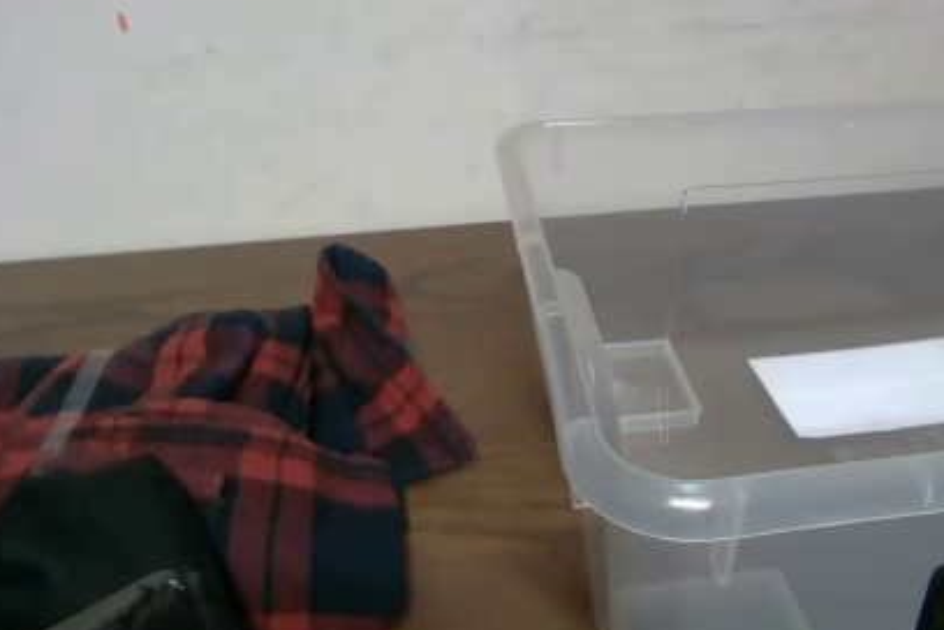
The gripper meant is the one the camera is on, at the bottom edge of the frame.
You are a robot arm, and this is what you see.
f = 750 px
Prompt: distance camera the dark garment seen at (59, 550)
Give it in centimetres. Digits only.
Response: 24.5

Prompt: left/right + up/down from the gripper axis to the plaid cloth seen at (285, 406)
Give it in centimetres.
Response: left 11.7, then down 10.3

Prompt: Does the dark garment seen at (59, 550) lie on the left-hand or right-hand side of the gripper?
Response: left

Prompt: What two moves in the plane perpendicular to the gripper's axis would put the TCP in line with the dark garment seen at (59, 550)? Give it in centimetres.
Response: left 16.0, then down 9.7

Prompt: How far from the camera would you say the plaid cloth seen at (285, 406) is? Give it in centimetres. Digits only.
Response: 33.8

